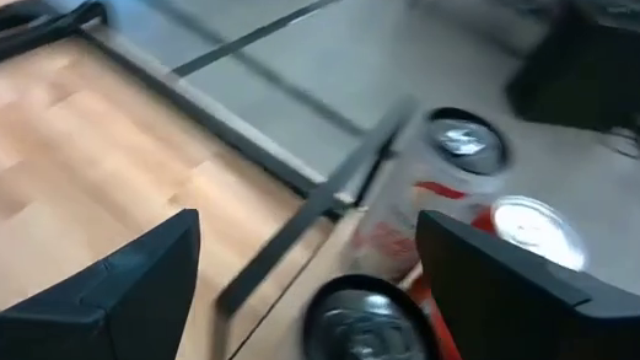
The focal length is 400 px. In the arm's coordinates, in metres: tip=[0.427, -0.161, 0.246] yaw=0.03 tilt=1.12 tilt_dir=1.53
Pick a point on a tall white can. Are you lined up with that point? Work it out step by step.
Tall white can: at (446, 173)
Going straight down, the gripper lands: below the image
Error right in the image ≈ 0.091 m
Error up in the image ≈ 0.086 m
Image right, in the arm's axes = (cos(yaw), sin(yaw)) = (cos(0.03), sin(0.03)) = (1.000, 0.030)
Image up, in the arm's axes = (-sin(yaw), cos(yaw)) = (-0.030, 1.000)
Move = error right * image right + error up * image up = 0.091 * (1.000, 0.030) + 0.086 * (-0.030, 1.000) = (0.088, 0.089) m
Goal = tip + move = (0.427, -0.161) + (0.088, 0.089) = (0.515, -0.072) m
Distance to move = sqrt(0.088^2 + 0.089^2) = 0.125 m
Lined up (within 0.02 m)? 0.125 >= 0.02, so no
